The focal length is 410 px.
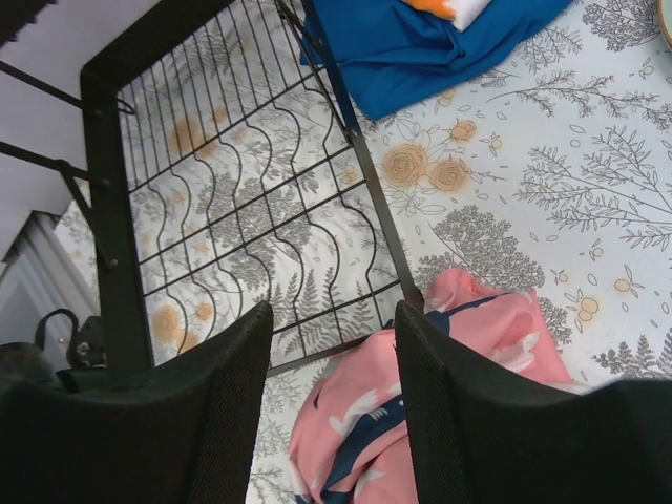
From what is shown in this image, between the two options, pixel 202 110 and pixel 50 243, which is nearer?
pixel 202 110

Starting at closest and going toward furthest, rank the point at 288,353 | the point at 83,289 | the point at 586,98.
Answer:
the point at 586,98 < the point at 288,353 < the point at 83,289

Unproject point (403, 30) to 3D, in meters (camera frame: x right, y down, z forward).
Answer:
(0.057, -0.191, 0.346)

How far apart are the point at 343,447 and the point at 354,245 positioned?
168 millimetres

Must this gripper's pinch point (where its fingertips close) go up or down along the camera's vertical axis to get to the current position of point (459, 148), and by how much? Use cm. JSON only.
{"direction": "up", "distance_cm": 10.8}

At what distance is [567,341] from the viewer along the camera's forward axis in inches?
11.15

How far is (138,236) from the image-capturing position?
493 millimetres

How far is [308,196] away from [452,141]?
0.458 feet

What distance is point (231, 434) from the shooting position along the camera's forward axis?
9.1cm

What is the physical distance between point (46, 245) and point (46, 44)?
261 mm

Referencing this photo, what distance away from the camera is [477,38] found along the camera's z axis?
0.308 metres

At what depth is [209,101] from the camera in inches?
18.66

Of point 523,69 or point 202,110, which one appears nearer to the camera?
point 523,69

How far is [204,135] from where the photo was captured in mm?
467

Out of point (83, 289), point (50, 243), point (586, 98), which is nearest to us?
point (586, 98)

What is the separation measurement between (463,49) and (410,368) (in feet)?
0.922

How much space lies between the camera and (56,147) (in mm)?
551

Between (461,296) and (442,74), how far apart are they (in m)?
0.186

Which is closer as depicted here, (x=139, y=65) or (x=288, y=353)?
(x=288, y=353)

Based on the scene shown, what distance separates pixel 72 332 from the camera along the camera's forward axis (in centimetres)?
50.6

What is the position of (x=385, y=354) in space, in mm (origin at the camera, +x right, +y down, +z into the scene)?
(31, 60, 255)

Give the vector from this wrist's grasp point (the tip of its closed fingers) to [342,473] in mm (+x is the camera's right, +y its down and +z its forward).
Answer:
(5, 117, 108)

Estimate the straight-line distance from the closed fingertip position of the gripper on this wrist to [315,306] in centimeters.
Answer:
22.6

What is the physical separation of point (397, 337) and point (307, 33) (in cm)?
32.3

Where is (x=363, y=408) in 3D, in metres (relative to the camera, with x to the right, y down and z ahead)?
(0.017, 0.094, 0.254)

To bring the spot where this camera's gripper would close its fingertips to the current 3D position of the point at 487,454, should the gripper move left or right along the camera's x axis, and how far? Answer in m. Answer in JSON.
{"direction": "right", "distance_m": 0.023}

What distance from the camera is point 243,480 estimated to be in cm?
10.2
